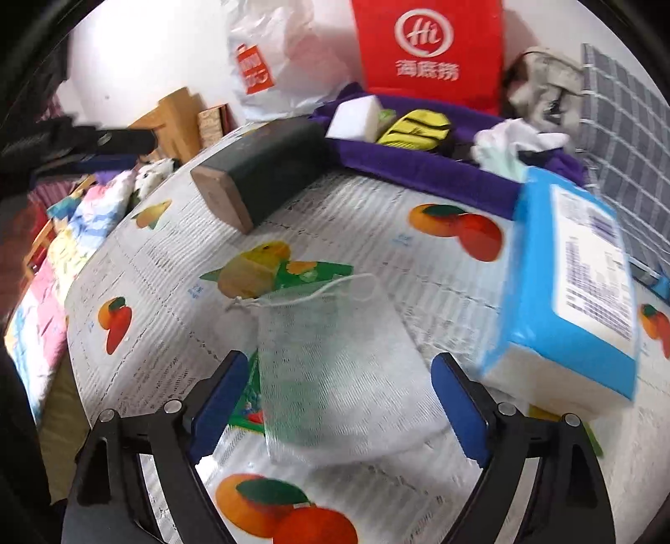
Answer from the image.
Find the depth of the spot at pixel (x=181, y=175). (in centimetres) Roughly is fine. 36 cm
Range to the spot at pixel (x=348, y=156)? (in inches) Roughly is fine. 9 in
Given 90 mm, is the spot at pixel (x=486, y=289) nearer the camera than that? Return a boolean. false
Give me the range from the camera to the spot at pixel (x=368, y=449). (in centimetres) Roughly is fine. 11 cm
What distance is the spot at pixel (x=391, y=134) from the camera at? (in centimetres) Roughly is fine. 25 cm
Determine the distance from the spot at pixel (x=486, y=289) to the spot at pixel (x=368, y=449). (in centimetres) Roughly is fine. 13 cm
